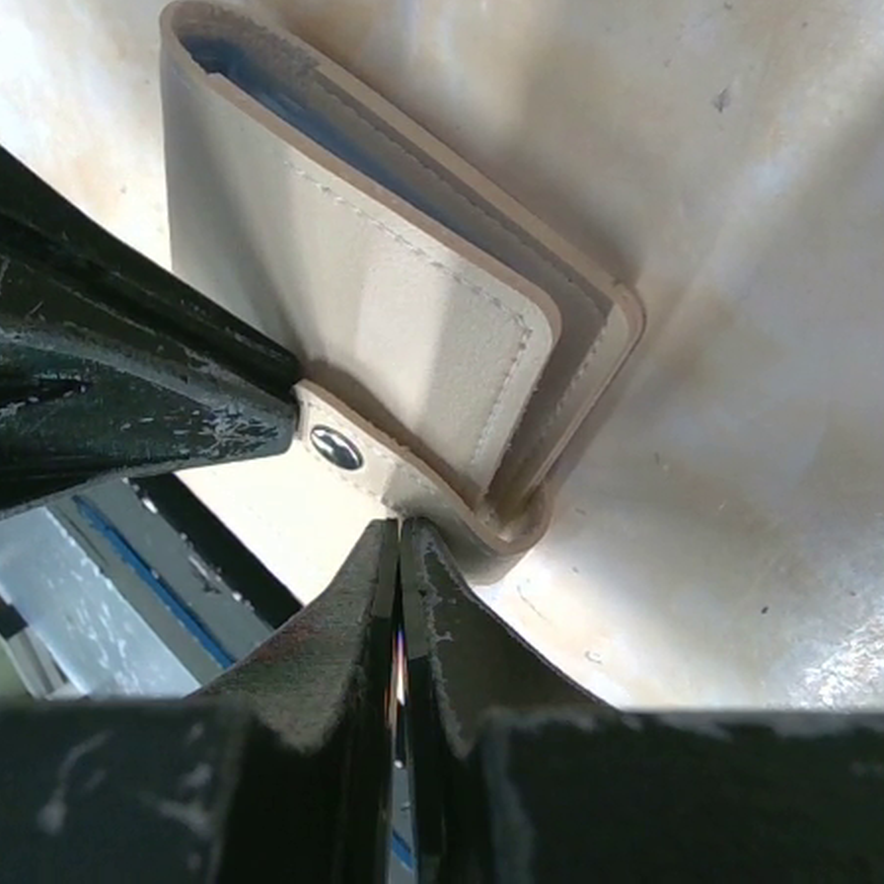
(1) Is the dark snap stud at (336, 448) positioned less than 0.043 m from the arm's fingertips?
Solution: yes
